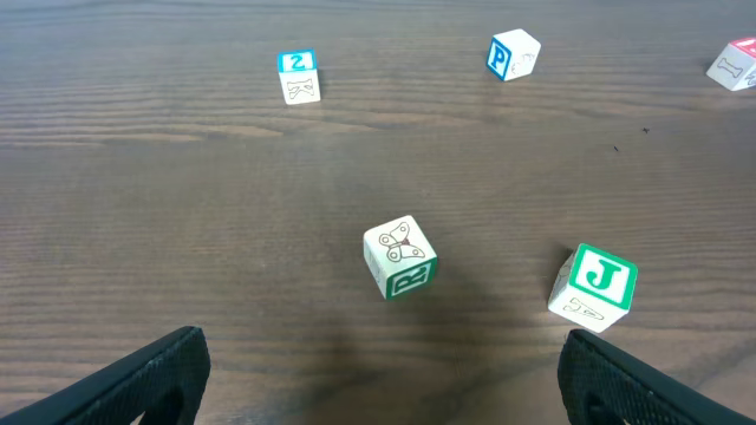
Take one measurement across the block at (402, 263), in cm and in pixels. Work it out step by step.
Real size ≈ 4.0 cm
Endpoints: (386, 223), (414, 290)
Apparent size = √((414 − 386)² + (290 − 223)²) = 73 px
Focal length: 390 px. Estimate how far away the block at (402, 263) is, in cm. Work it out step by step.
Depth = focal length × real size ÷ apparent size = 390 × 4.0 ÷ 73 = 21.4 cm
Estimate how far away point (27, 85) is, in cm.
33.6
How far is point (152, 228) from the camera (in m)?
0.245
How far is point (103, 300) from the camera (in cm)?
21.6
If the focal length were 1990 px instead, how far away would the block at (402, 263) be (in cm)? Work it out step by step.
Depth = focal length × real size ÷ apparent size = 1990 × 4.0 ÷ 73 = 109.0 cm
